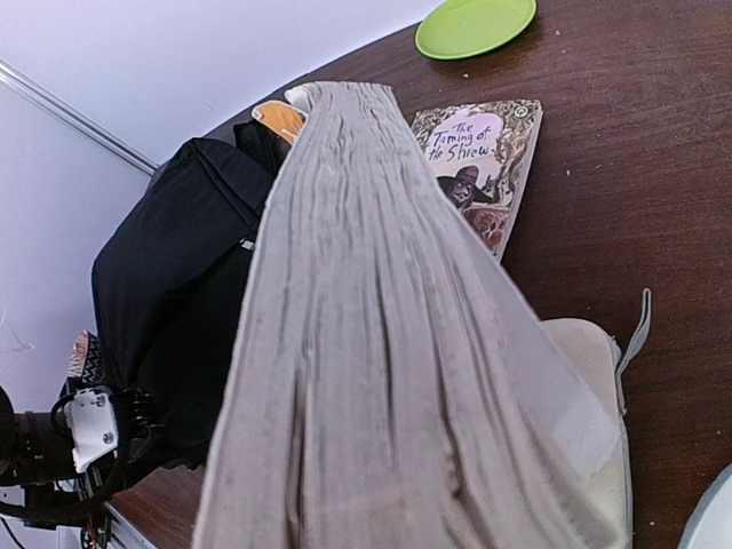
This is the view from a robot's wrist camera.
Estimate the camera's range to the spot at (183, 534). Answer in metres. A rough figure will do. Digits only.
0.08
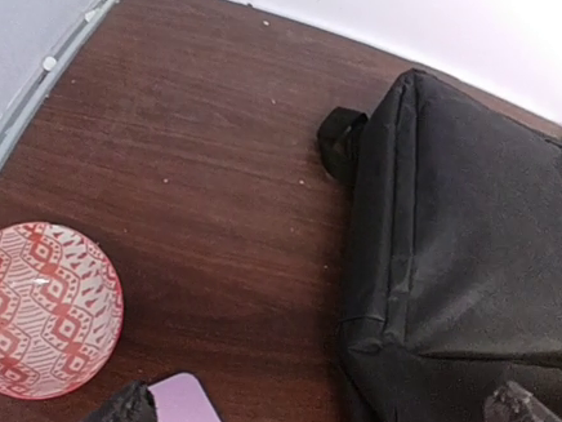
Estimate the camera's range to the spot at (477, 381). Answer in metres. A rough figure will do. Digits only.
0.27
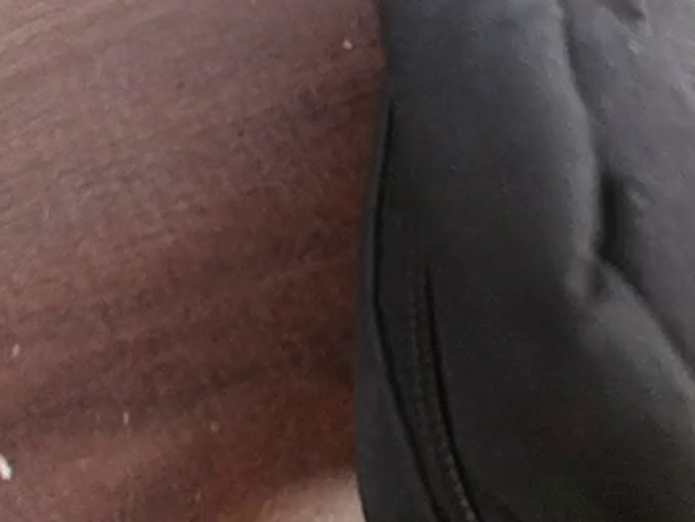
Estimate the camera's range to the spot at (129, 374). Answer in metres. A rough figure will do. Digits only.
0.13
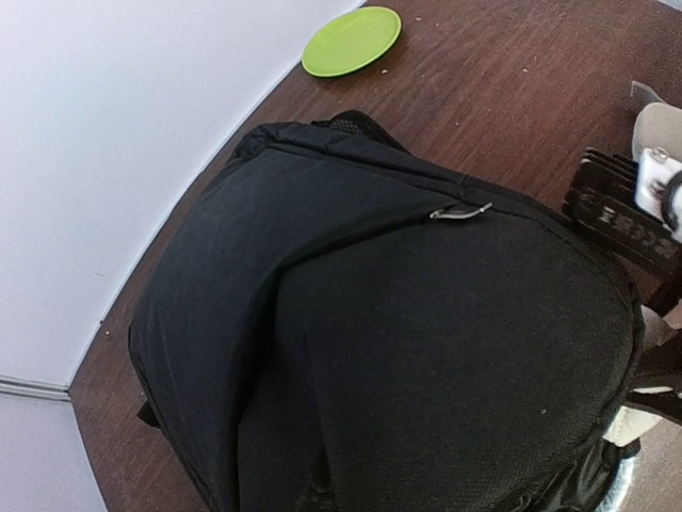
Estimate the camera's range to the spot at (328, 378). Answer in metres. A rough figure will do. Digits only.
0.14
